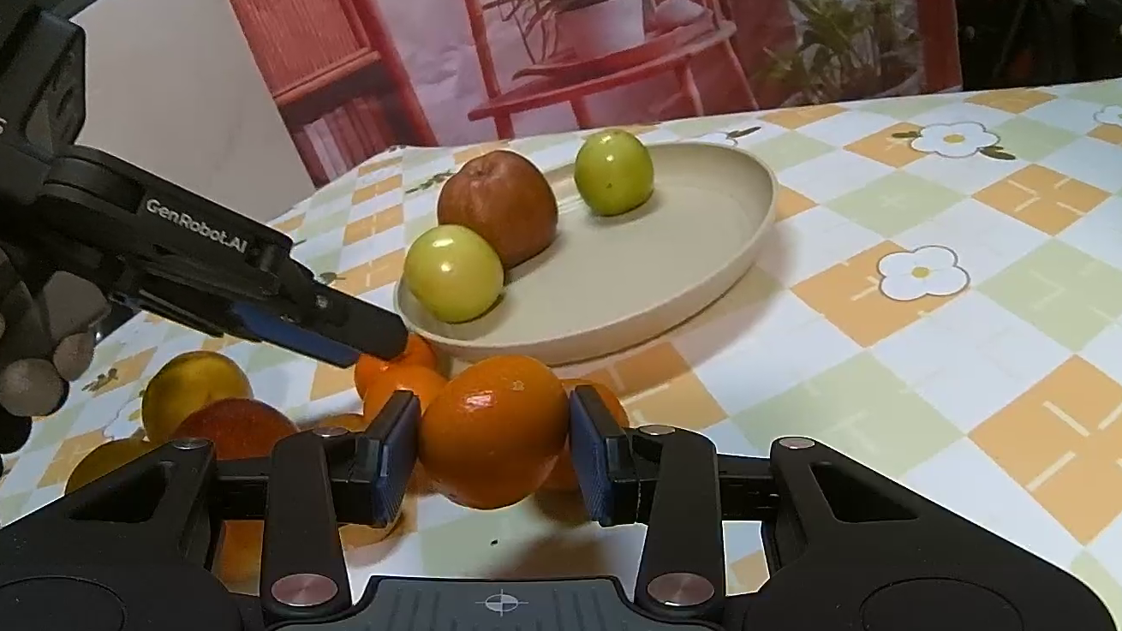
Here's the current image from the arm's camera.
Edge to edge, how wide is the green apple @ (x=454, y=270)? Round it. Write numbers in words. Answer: Two inches
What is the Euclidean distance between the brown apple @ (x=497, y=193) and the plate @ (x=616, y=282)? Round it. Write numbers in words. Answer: Three inches
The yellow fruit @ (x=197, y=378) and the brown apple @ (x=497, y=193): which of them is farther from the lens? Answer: The brown apple
